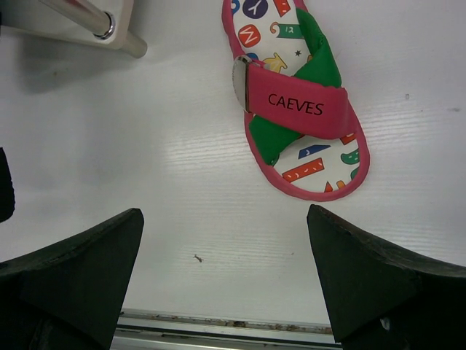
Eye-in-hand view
The sideways correction needed to align the end effector with the flip-flop near <296, 144> is 6.8 centimeters to the right.
For the fingertips to be even with the flip-flop near <296, 144>, the arm must advance 12.8 centimeters.
